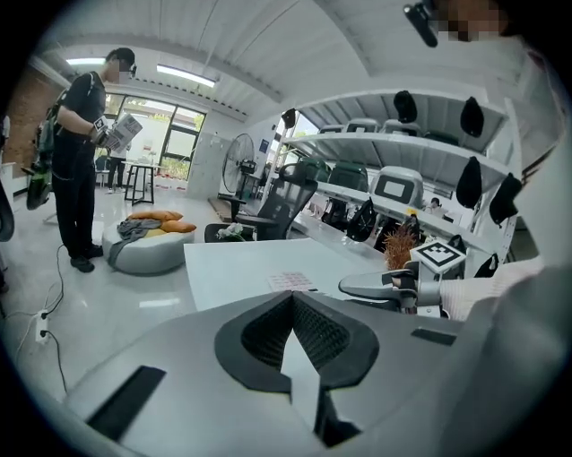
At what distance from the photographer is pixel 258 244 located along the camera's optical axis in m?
0.486

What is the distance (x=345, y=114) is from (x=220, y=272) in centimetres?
165.4

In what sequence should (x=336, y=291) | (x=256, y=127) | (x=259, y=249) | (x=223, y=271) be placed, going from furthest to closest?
(x=256, y=127) > (x=259, y=249) > (x=336, y=291) > (x=223, y=271)

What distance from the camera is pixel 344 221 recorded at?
1.669 meters

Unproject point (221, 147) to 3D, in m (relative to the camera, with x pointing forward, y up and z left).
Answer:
(3.208, 2.230, 1.767)

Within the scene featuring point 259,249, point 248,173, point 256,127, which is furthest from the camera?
point 256,127

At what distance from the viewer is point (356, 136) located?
2.501 feet

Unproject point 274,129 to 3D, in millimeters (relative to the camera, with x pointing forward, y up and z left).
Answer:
(4234, 3570, 414)

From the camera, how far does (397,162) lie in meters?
0.873

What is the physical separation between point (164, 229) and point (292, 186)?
1.224 metres

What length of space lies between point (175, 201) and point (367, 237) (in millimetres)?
3497

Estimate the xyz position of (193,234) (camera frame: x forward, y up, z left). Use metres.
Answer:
(1.121, -0.055, 0.861)

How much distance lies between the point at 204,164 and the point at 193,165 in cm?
30.8

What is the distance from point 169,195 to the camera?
269.0 centimetres

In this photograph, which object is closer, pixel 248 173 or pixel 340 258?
pixel 340 258

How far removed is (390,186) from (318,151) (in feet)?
3.248

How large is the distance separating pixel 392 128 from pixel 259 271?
1201mm

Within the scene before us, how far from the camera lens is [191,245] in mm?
346

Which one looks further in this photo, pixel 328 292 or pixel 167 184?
pixel 167 184

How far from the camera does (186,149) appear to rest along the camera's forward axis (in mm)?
3019

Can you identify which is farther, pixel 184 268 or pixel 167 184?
pixel 167 184

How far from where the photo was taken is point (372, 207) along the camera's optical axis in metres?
0.689

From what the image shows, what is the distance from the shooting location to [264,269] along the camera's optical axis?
14.03 inches
